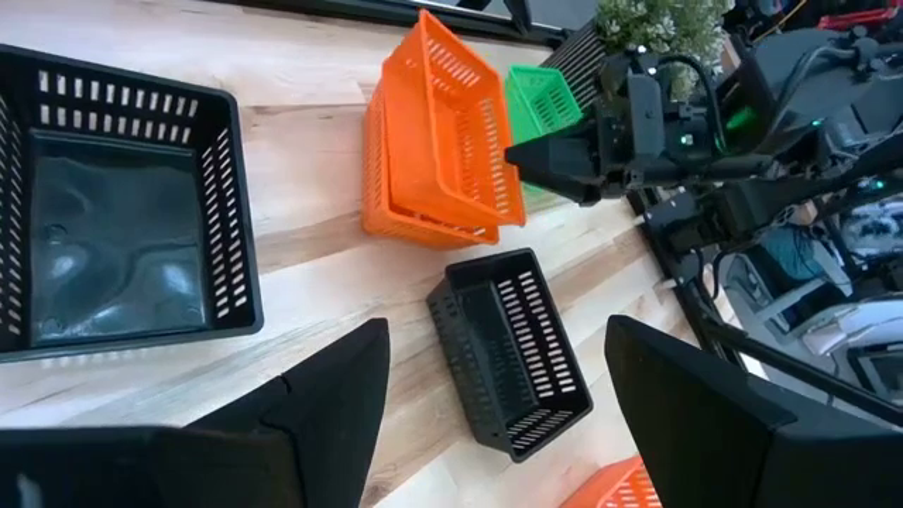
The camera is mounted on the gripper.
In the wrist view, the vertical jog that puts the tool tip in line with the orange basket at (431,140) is 23 mm up.
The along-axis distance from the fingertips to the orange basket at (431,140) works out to 237 mm.
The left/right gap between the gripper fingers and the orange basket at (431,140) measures 29 mm to the left.
